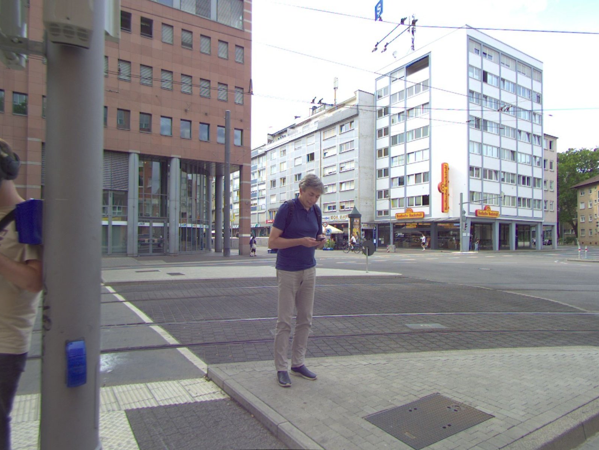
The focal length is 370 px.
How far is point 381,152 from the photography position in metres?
53.7

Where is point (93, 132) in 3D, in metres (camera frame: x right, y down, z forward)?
(-1.00, -0.43, 1.74)

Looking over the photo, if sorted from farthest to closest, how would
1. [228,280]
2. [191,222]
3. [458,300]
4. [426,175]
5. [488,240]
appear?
[488,240]
[426,175]
[191,222]
[228,280]
[458,300]

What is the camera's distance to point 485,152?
150 feet

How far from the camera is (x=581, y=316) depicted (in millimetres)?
7230

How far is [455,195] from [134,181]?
115 feet

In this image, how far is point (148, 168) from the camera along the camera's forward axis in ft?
97.2

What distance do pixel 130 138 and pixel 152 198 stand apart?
5503 millimetres

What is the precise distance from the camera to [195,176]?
1150 inches

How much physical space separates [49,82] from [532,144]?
6099 cm

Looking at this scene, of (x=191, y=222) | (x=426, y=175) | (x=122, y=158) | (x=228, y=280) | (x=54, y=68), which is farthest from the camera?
(x=426, y=175)

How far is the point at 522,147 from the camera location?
50371 millimetres

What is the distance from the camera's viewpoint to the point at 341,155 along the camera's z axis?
55.8 meters

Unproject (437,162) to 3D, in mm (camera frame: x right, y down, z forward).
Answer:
(16774, -7336, 45858)

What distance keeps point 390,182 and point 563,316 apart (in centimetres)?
4668

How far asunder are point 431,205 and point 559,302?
130 ft

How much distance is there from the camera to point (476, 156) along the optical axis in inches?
1750

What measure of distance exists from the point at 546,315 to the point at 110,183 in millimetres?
24254

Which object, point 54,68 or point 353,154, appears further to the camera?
point 353,154

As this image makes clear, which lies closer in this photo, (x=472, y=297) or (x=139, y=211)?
(x=472, y=297)

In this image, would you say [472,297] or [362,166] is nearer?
[472,297]

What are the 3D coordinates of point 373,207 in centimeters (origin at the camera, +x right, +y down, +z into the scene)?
(1072, -250, 5465)

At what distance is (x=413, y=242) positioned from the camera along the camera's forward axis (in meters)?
51.0
